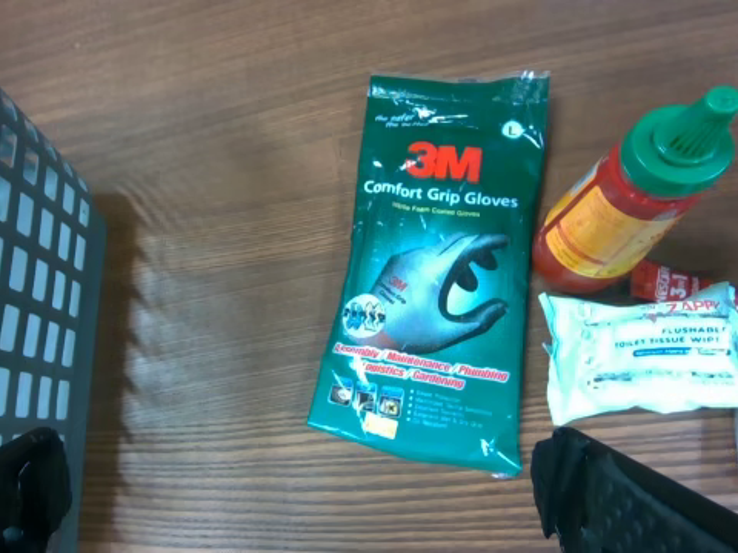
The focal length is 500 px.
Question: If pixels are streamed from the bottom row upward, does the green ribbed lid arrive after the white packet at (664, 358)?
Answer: yes

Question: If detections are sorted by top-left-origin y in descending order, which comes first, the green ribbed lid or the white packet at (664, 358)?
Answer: the white packet

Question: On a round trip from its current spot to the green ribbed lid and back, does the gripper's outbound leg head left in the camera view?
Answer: no

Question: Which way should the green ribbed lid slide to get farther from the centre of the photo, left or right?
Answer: right

